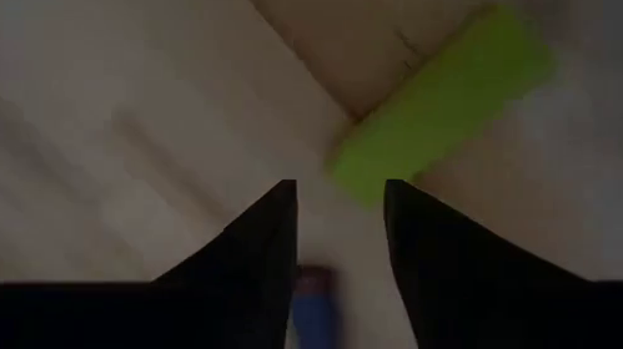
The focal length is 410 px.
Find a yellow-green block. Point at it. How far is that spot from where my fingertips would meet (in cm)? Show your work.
Where the fingertips would meet: pixel (343, 198), depth ≈ 11.0 cm
Yellow-green block: pixel (443, 105), depth ≈ 12.1 cm
Ahead = object depth − fingertip depth = 12.1 − 11.0 = 1.1 cm
Right of the fingertips ≈ 3.1 cm
Down from the fingertips ≈ -2.6 cm
Straight-line distance = √(ahead² + right² + down²) = √(1.1² + 3.1² + (-2.6)²) = 4.2 cm
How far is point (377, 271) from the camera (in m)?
0.18
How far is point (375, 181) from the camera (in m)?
0.14
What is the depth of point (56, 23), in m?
0.15
